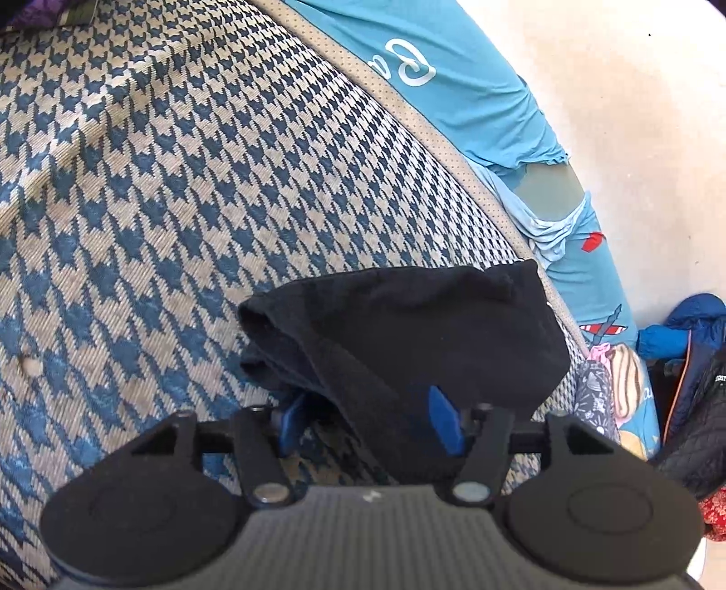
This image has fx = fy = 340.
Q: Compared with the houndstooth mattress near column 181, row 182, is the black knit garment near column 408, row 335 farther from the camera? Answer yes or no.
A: Yes
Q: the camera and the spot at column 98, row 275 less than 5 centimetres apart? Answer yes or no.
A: No
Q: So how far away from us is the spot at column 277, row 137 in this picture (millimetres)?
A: 220 millimetres
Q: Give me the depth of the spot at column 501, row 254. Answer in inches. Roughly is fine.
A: 18 inches
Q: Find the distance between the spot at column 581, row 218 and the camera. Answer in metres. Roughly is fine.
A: 0.52 metres
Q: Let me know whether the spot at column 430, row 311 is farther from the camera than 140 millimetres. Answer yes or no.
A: Yes
